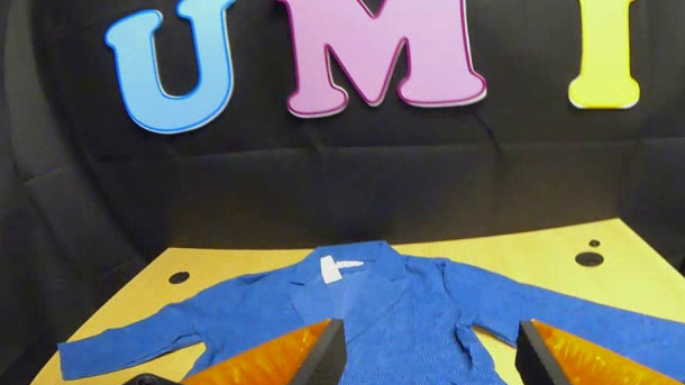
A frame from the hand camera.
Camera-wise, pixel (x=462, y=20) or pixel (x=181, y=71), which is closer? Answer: Pixel (x=462, y=20)
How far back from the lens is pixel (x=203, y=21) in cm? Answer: 58.3 cm
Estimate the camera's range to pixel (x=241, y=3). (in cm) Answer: 56.0 cm
